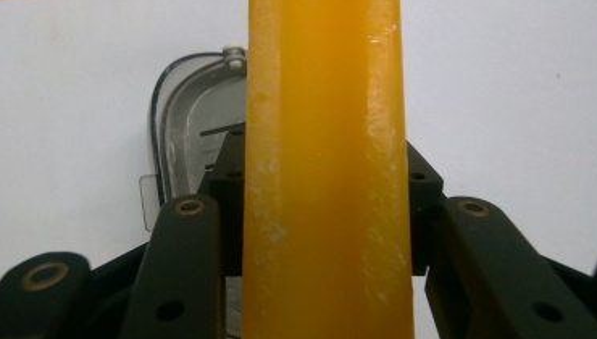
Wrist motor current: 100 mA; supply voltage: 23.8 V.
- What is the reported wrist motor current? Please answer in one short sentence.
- The reported wrist motor current is 100 mA.
- Tell me how far into the scene point (79, 79) sits, measured from the camera. Use cm.
- 18.4 cm
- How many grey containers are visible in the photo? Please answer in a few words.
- One grey container.
- Which sits further from the lens, point (23, 251) or point (278, 244)?
- point (23, 251)
- When you look at this photo, can you tell me which of the two, the orange block at pixel (326, 168) or point (78, 218), is positioned farther away from the camera that took it?
- point (78, 218)
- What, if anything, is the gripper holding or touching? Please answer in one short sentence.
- The gripper appears to be holding a yellow-orange bar-shaped object.
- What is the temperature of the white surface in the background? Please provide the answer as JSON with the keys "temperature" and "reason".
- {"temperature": null, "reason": "The temperature of the surface cannot be determined from a photo."}
